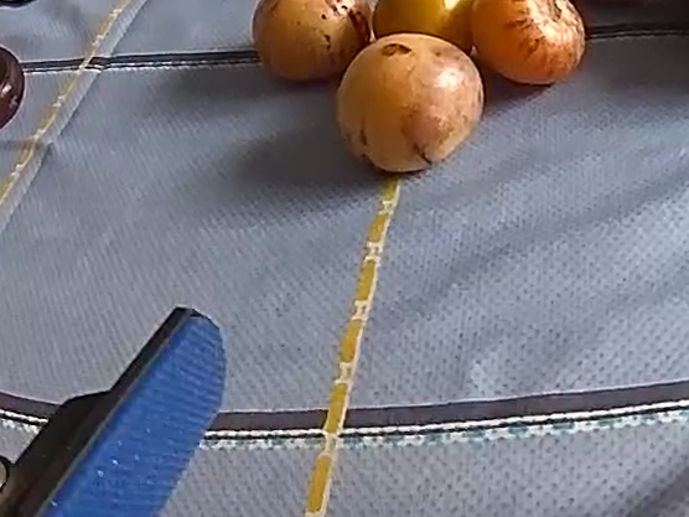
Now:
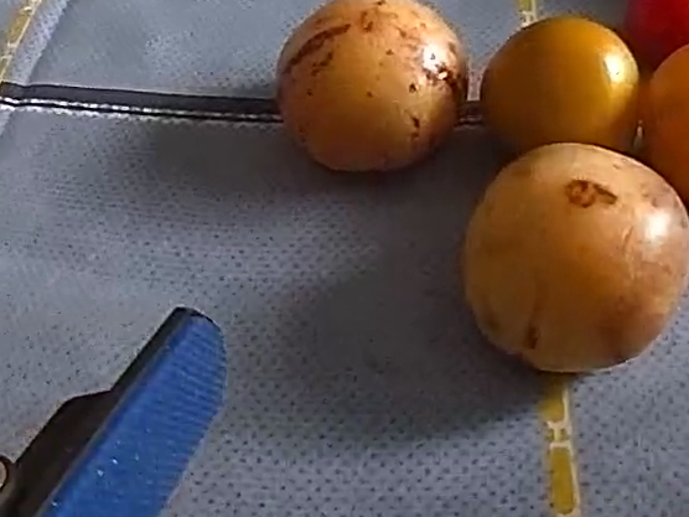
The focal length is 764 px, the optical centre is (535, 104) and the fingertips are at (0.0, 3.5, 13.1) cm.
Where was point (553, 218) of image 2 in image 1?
[371, 64]
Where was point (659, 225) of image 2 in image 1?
[447, 72]
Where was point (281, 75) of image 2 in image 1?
[253, 24]
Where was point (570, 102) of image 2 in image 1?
[412, 15]
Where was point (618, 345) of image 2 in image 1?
[413, 139]
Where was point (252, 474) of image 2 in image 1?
[208, 234]
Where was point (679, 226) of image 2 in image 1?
[467, 76]
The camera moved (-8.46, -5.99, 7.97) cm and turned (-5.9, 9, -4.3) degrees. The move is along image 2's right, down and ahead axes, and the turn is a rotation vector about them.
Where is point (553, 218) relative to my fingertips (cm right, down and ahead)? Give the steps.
Match in image 1: (371, 64)
Lens distortion: small
Corrected for the turn = (371, 64) rotated by (5.9, -9, 4.3) degrees = (244, -37)
Disparity in x = 244 - 553 = -309 px
Pixels from centre = 244 - 535 = -291 px
Depth = (focal length * move right - pixels from centre * move ahead) / disparity = (764 * (-8.46) - (-291) * 7.97) / (-309) = (-6463.44 - (-2319.27)) / (-309) = -4144.17 / (-309) = 13.4 cm
Right of the camera = (x - centre x) * depth / focal length = (553 - 535) * 13.4 / 764 = 0.3 cm
Down from the camera = (y - centre y) * depth / focal length = (218 - 104) * 13.4 / 764 = 2.0 cm
From the fingertips = (right, down, depth) - fingertips = (0.3, 2.0, 13.4) - (0.0, 3.5, 13.1) = (0.3, -1.5, 0.3) cm
Is that point where the fingertips would close? maybe
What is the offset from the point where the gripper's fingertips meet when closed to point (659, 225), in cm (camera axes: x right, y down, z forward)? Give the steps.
Match in image 1: (447, 72)
Lens distortion: small
Corrected for the turn = (447, 72) rotated by (5.9, -9, 4.3) degrees = (326, -21)
Disparity in x = 326 - 659 = -333 px
Pixels from centre = 326 - 535 = -209 px
Depth = (focal length * move right - pixels from centre * move ahead) / disparity = (764 * (-8.46) - (-209) * 7.97) / (-333) = (-6463.44 - (-1665.73)) / (-333) = -4797.71 / (-333) = 14.4 cm
Right of the camera = (x - centre x) * depth / focal length = (659 - 535) * 14.4 / 764 = 2.3 cm
Down from the camera = (y - centre y) * depth / focal length = (225 - 104) * 14.4 / 764 = 2.3 cm
From the fingertips = (right, down, depth) - fingertips = (2.3, 2.3, 14.4) - (0.0, 3.5, 13.1) = (2.3, -1.2, 1.3) cm
Is that point where the fingertips would close? no
